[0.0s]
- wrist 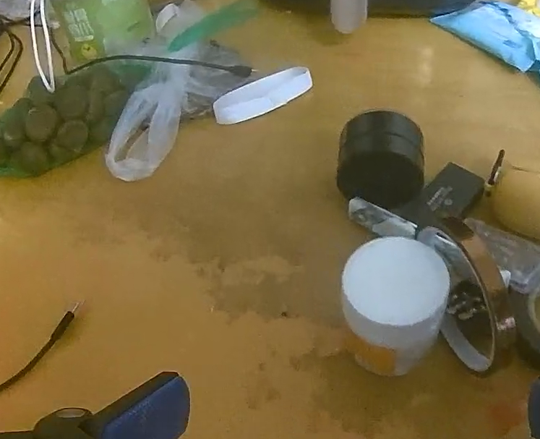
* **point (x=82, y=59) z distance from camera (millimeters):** 530
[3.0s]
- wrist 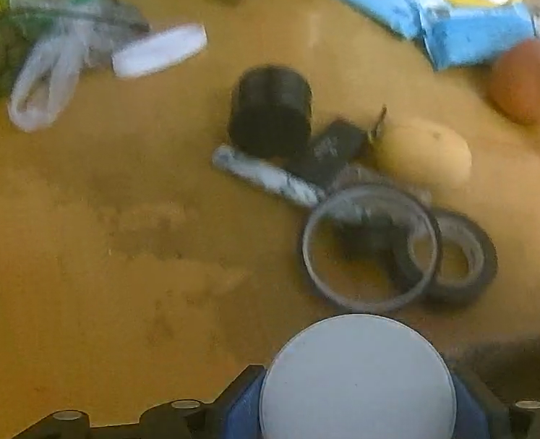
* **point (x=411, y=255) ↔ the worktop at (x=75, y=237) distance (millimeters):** 222
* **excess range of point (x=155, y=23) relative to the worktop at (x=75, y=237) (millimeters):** 146
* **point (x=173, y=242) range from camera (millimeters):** 350
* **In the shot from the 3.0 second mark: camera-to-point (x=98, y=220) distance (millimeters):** 357
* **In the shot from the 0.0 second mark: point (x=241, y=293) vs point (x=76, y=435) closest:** point (x=76, y=435)
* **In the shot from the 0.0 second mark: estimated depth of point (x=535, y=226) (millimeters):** 313
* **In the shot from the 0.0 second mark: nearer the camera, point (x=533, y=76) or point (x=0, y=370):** point (x=0, y=370)
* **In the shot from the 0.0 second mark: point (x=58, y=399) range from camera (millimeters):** 311
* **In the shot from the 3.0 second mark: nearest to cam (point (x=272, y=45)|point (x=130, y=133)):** point (x=130, y=133)
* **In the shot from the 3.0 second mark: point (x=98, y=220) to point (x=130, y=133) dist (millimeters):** 82
